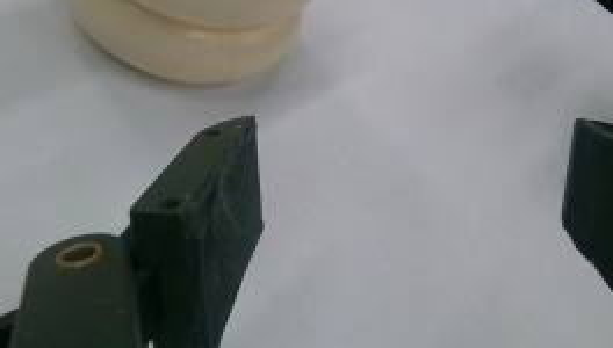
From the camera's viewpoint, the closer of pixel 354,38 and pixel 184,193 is pixel 184,193.
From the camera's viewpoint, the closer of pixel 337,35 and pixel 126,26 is pixel 126,26.
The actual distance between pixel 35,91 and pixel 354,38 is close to 16.2 centimetres.
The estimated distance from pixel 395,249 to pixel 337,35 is 13.1 centimetres.
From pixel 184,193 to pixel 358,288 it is 13.4 centimetres.
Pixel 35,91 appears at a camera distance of 19.7 centimetres.
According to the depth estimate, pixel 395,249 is 21.3 centimetres from the camera.
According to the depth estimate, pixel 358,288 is 19.7 centimetres from the camera.
